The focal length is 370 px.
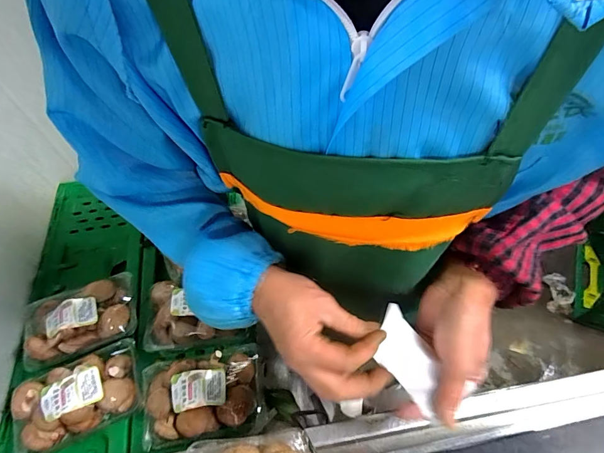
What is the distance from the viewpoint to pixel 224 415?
1.673 ft

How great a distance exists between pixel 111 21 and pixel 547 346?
4.517 feet

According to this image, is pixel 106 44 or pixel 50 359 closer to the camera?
pixel 106 44

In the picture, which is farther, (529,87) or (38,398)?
(38,398)

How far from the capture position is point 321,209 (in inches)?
10.97

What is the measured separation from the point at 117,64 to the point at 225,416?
1.514ft

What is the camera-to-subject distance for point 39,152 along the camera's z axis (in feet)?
2.89

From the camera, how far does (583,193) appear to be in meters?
0.33

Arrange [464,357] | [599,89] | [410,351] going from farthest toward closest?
1. [410,351]
2. [464,357]
3. [599,89]

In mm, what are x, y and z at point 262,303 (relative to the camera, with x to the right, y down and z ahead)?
(-36, 72, 340)

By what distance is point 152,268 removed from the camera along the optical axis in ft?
2.45

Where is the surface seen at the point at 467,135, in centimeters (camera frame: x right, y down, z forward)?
(9.6, -5.3, 21.5)

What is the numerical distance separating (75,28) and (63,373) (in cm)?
53.1

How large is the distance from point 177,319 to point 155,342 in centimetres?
6.6

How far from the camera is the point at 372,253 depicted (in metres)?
0.33

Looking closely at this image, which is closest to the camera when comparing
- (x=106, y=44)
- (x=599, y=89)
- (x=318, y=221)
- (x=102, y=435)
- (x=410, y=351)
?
(x=599, y=89)

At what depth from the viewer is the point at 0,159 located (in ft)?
2.60

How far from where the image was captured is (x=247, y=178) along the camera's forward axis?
0.943 feet

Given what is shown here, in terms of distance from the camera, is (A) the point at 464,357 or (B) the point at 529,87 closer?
(B) the point at 529,87

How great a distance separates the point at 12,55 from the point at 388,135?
1001 mm

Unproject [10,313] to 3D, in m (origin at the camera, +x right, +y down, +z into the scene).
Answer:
(-0.545, 0.163, 0.691)

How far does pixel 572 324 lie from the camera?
1.24m

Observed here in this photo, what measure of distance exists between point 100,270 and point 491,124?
77.4cm
